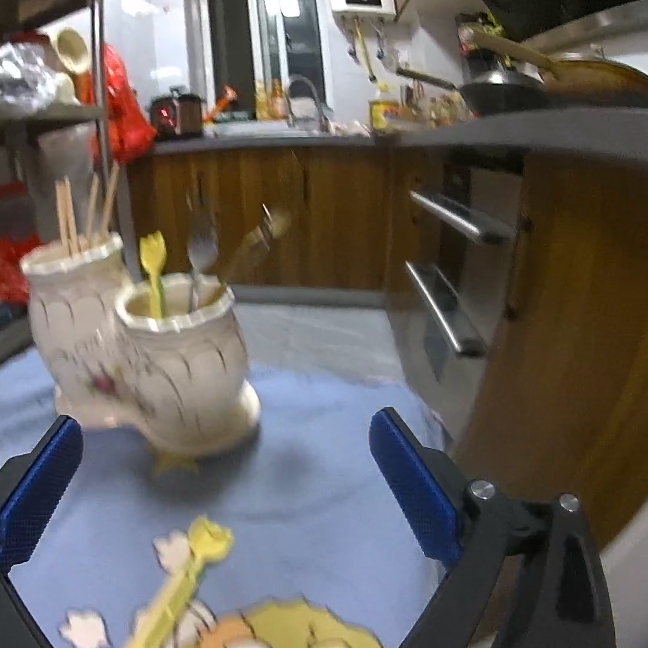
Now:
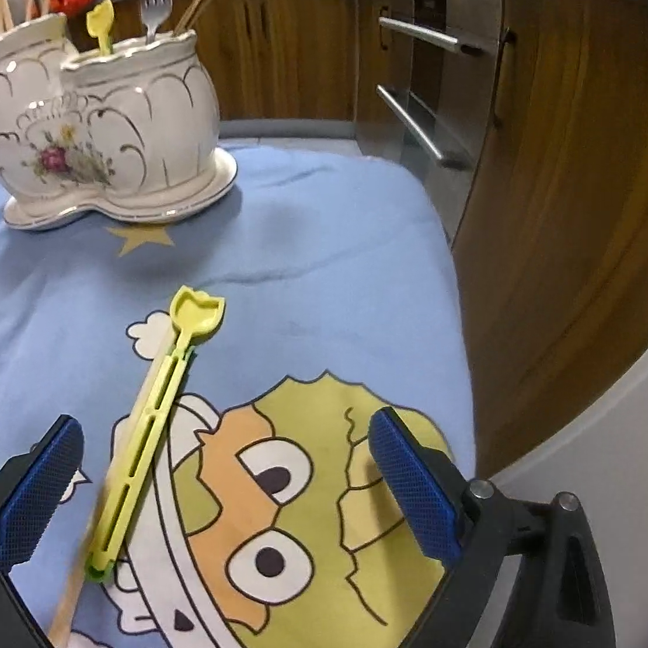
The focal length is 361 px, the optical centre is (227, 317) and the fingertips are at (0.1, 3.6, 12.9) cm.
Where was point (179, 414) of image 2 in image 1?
[186, 613]
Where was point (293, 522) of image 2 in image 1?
out of view
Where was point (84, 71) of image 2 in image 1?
[136, 330]
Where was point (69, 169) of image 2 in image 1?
[116, 394]
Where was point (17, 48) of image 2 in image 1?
[80, 276]
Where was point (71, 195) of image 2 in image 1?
[115, 408]
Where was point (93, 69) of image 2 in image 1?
[144, 331]
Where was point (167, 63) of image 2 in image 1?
[207, 335]
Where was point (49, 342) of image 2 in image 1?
[87, 537]
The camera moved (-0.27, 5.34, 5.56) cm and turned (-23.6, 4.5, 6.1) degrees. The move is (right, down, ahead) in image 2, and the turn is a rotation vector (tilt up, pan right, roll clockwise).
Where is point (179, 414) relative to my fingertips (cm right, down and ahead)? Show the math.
In image 1: (186, 613)
Lens distortion: too large to triangulate
Depth by eye ≈ 14.2 cm
Right of the camera ≈ -2.0 cm
Down from the camera ≈ 4.0 cm
From the fingertips = (right, down, depth) − fingertips = (-2.0, 4.0, 14.2) − (0.1, 3.6, 12.9) = (-2.1, 0.4, 1.3) cm
Would closing now pinch that exact spot? maybe
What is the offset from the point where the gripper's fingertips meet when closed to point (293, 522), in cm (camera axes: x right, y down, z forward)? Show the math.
In image 1: out of view, so can't triangulate
Depth by eye ≈ 10.9 cm
Right of the camera ≈ 2.3 cm
Down from the camera ≈ 7.1 cm
From the fingertips = (right, down, depth) − fingertips = (2.3, 7.1, 10.9) − (0.1, 3.6, 12.9) = (2.2, 3.5, -2.0) cm
Would closing now pinch that exact spot? no
